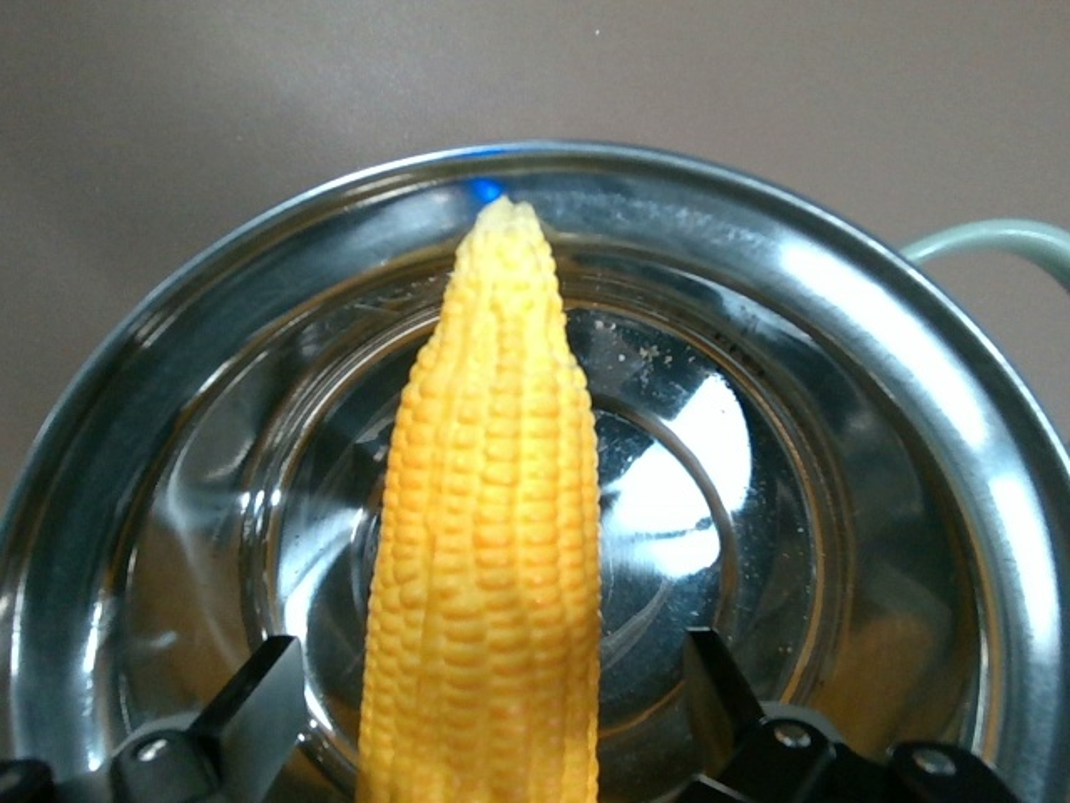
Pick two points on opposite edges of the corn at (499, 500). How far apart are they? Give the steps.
True span: about 4.6 cm
Edge pixels: (383, 499), (598, 502)
Apparent span = sqrt((598 - 383)^2 + (502 - 499)^2) = 215 px
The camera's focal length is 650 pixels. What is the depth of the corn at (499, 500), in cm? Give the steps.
Distance from the camera = focal length * true span / apparent span = 650 * 4.6 / 215 = 13.9 cm
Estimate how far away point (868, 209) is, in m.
0.256
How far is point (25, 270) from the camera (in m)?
0.258
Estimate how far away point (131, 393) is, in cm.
13.3
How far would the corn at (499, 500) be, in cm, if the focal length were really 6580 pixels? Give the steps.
Distance from the camera = focal length * true span / apparent span = 6580 * 4.6 / 215 = 140.8 cm
